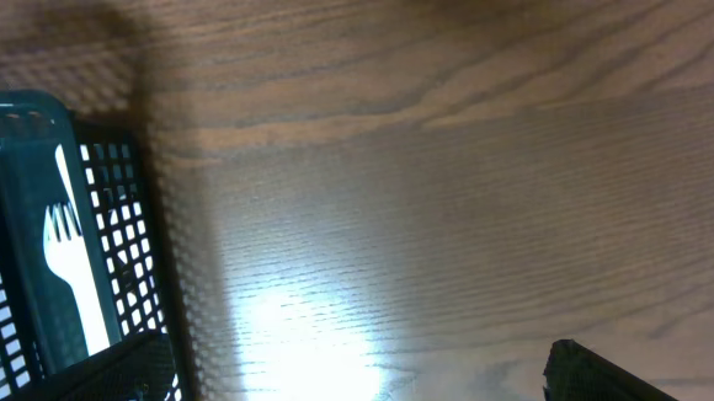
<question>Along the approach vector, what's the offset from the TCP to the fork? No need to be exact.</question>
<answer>Approximately 7 inches</answer>
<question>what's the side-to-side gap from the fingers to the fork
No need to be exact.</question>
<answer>Left: 8 inches</answer>
